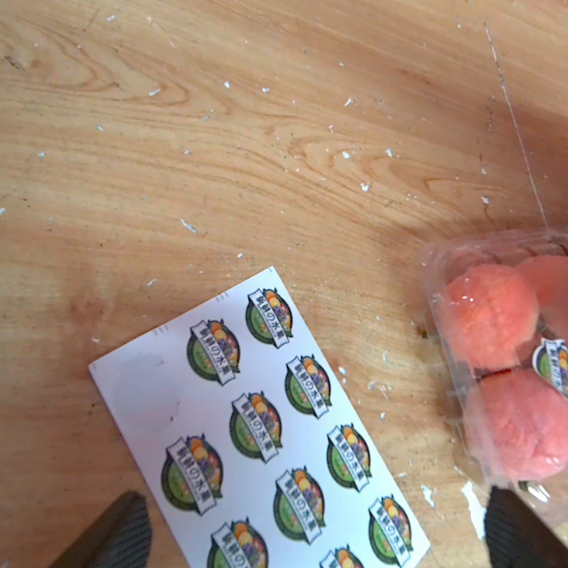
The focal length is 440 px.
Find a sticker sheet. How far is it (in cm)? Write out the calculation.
Pixel: (294, 526)
Edge pixels: (174, 535), (369, 432)
Span in the image = sqrt((369 - 174)^2 + (535 - 432)^2) = 221 px
Real span ≈ 7.6 cm
Distance = focal length * real span / span in the image = 440 * 7.6 / 221 = 15.1 cm
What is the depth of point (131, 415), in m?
0.140
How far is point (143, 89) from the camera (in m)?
0.182
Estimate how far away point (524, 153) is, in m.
0.276
